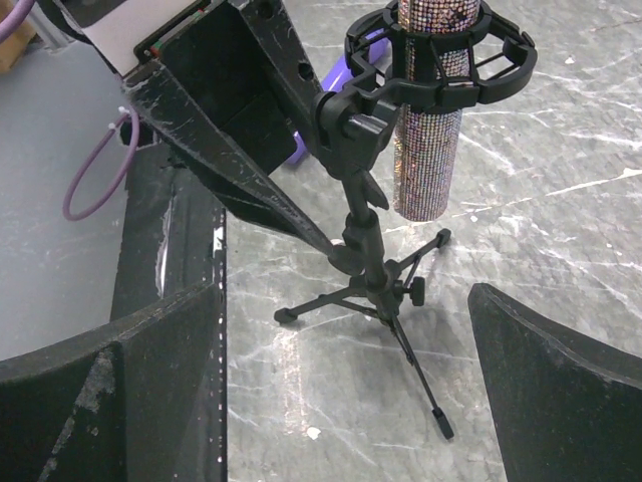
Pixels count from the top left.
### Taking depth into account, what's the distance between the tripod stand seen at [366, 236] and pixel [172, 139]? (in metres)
approximately 0.113 m

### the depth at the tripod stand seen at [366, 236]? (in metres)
approximately 0.249 m

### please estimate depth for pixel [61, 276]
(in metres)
approximately 0.498 m

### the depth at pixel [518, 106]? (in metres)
approximately 0.480 m

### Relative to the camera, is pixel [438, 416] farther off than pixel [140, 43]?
yes

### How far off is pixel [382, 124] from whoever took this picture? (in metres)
approximately 0.178 m

